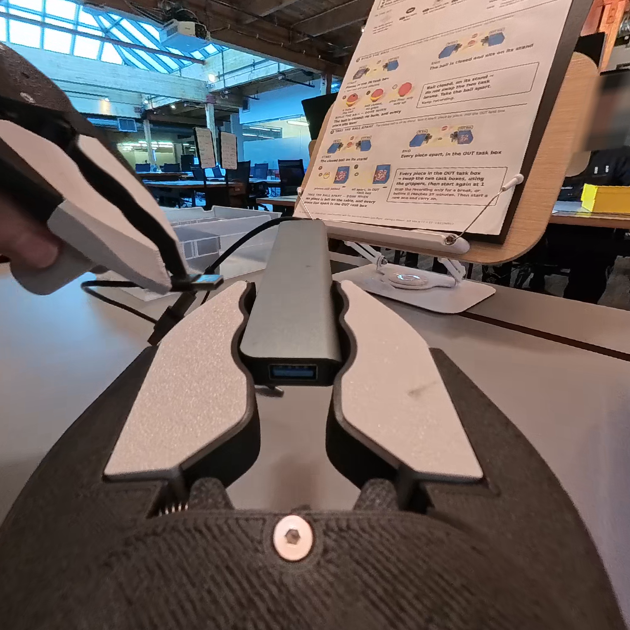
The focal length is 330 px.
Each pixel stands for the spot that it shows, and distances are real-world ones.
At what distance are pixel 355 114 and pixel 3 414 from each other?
54.7 cm

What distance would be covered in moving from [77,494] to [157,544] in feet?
0.07

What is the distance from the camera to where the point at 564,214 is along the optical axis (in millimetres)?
1340

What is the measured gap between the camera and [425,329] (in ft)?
1.33

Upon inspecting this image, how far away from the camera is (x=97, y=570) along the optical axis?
45mm

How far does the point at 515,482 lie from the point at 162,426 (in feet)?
0.23

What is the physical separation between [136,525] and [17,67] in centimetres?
21.6

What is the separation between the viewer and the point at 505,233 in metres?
0.36

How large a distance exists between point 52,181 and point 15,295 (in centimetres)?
48.7

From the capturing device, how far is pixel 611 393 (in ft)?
0.98

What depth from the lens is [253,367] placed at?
0.09 m

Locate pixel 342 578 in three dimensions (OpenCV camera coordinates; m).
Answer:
(0.003, 0.036, 0.047)

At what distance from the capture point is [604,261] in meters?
1.59

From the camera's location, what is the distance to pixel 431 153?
0.42m

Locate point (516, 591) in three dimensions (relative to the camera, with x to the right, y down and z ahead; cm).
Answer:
(2.7, 3.7, 4.8)

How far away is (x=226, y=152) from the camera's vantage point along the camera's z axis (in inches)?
121.00

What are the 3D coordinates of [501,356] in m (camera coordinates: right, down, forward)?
(0.186, 0.041, 0.352)

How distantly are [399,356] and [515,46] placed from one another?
1.592 feet
